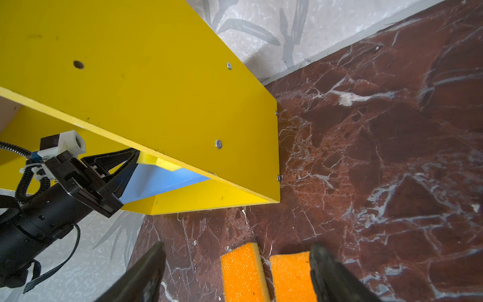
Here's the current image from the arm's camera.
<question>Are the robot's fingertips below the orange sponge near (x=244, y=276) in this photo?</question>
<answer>no</answer>
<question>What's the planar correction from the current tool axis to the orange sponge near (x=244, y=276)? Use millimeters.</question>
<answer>right 15 mm and down 176 mm</answer>
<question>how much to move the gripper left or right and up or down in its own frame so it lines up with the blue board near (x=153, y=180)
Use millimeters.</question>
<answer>left 140 mm and down 89 mm</answer>
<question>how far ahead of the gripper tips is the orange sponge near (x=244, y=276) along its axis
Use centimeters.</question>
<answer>8.4 cm</answer>
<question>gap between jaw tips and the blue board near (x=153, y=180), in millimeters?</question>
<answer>249 mm</answer>
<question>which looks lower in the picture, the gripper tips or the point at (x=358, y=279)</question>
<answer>the point at (x=358, y=279)</answer>
